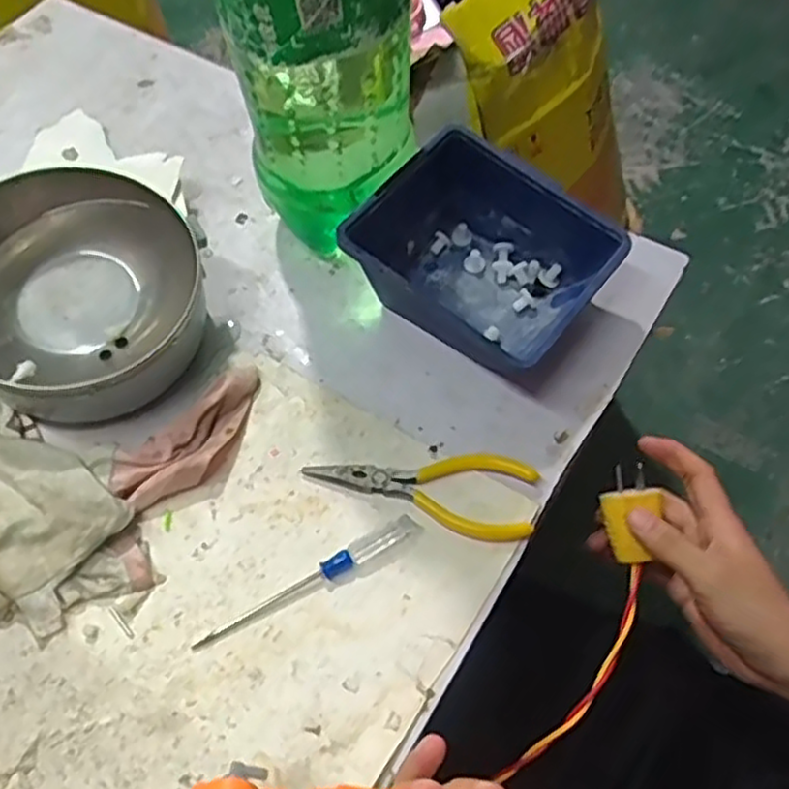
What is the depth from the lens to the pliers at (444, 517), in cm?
40.8
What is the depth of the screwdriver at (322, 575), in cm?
38.2
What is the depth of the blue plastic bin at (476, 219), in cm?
45.4
